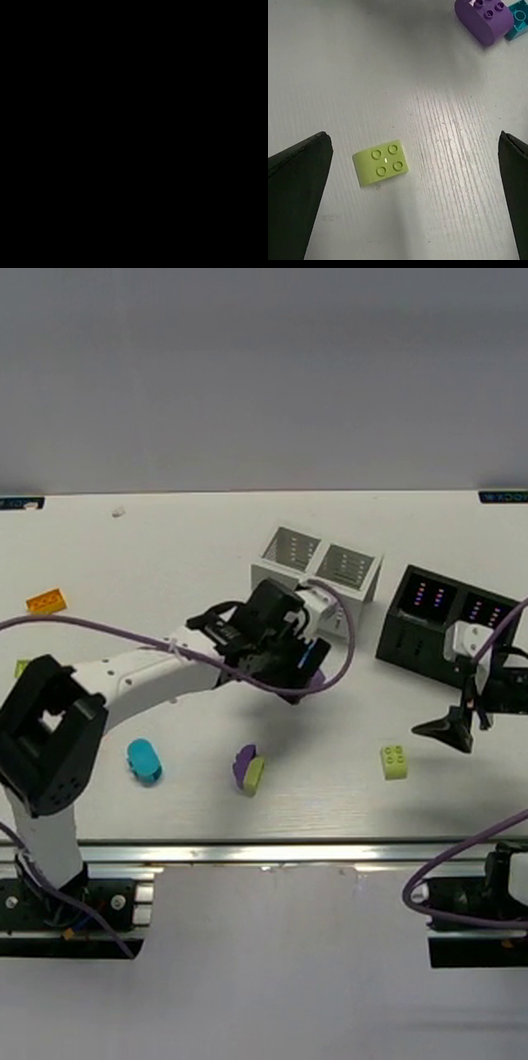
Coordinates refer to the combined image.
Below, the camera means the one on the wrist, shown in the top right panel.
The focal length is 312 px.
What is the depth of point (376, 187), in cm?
30.2
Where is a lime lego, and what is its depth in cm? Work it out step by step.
Location: (380, 162)
Edges: (356, 171), (405, 154)
Size in the image = sqrt((405 - 356)**2 + (171 - 154)**2) = 52 px
True size ~ 5.0 cm
Depth = focal length * true size / size in the image = 312 * 5.0 / 52 = 30.0 cm
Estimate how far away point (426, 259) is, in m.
0.290
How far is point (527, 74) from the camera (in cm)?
35.3
